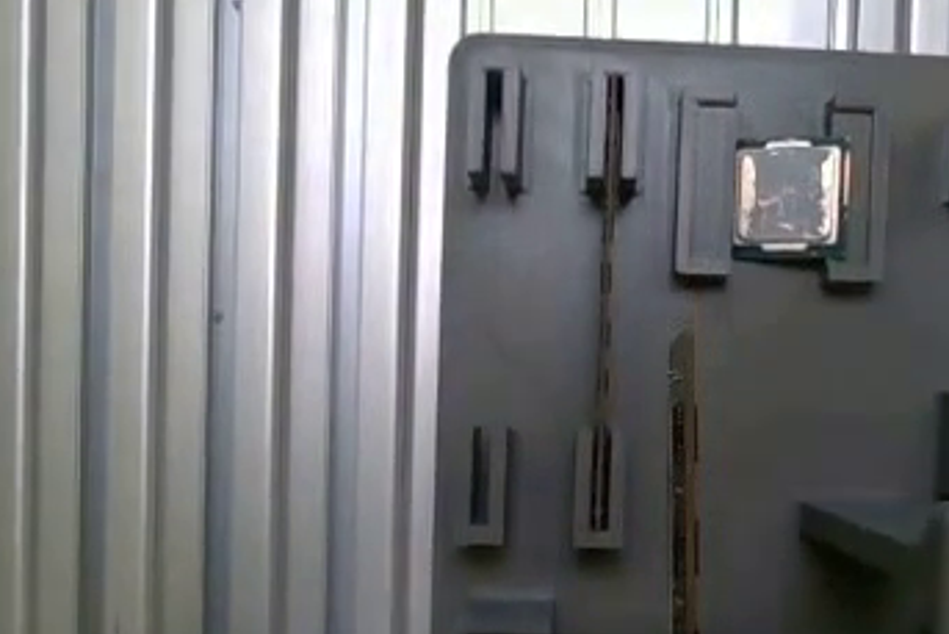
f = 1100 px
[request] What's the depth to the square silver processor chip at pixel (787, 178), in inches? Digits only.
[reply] 13.2
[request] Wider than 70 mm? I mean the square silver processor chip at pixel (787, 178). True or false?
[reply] false
